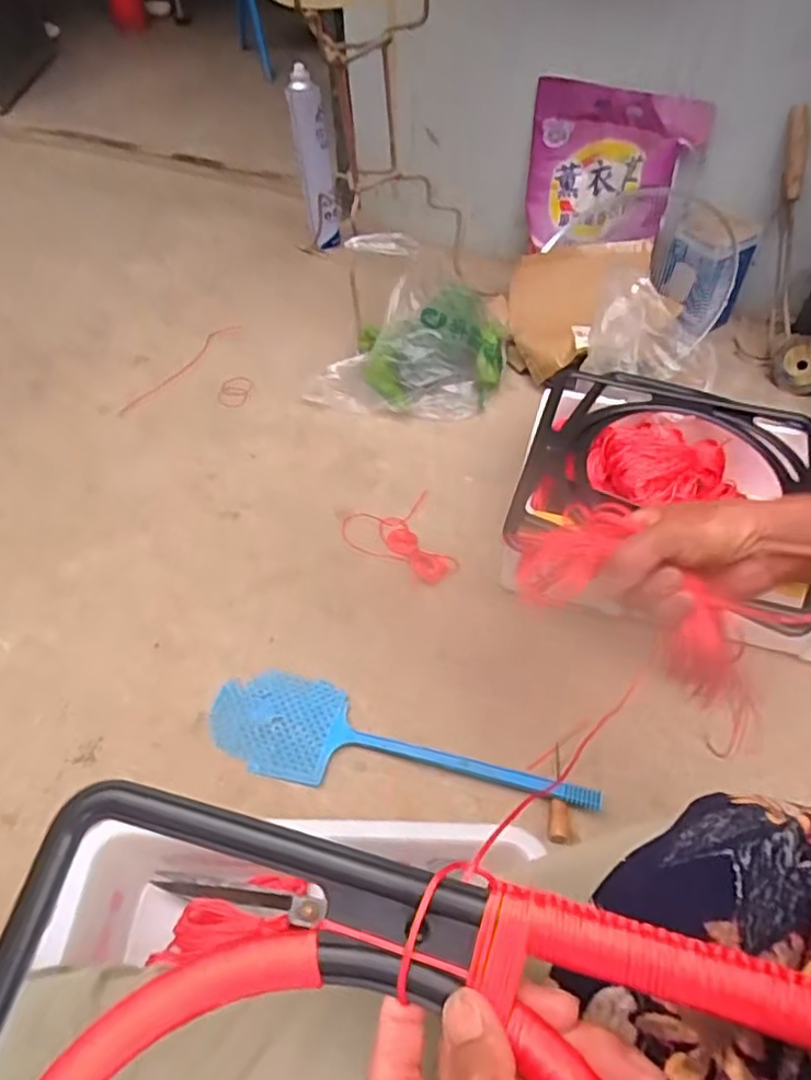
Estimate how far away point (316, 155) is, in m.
1.287
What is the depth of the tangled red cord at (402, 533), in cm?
91.4
